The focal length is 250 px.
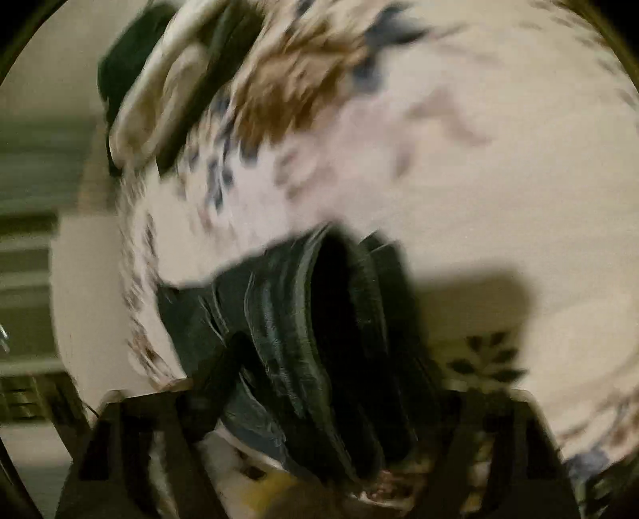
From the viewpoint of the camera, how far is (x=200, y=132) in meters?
0.263

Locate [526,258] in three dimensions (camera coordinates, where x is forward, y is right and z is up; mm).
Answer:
(86, 103, 6)

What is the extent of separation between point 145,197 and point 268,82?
0.442 metres

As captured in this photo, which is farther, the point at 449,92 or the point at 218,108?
the point at 218,108

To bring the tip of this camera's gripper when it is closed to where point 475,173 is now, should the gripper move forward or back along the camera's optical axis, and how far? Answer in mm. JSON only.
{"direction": "back", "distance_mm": 31}

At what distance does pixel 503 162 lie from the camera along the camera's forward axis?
87 millimetres

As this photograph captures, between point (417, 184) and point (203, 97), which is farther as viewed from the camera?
point (203, 97)

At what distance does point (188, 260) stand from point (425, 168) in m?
0.290

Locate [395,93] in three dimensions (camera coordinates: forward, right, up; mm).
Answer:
(112, 47, 105)

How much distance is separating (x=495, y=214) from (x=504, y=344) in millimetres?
66

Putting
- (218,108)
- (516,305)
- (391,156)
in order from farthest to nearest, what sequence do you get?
1. (218,108)
2. (391,156)
3. (516,305)

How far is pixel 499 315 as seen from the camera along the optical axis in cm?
9.5

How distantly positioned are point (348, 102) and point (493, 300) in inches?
5.79

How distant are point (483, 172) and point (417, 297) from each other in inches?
2.99

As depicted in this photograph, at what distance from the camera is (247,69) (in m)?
0.199

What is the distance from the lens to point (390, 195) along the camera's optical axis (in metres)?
0.129

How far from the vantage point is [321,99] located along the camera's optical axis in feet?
0.480

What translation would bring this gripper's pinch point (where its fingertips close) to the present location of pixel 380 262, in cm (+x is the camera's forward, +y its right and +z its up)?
(0.6, 3.5, 4.0)

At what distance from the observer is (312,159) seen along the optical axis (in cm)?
15.7

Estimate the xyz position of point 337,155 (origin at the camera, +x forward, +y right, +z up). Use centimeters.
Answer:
(14.5, 1.4, 7.3)

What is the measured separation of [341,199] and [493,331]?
117 millimetres

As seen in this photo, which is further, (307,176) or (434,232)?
(307,176)

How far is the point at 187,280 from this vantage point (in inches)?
11.66

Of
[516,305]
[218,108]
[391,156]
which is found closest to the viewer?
[516,305]

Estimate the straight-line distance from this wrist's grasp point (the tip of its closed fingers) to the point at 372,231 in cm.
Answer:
6.8

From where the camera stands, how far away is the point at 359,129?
0.132 metres

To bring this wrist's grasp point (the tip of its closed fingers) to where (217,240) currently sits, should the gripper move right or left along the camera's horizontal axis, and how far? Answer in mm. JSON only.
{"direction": "left", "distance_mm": 104}
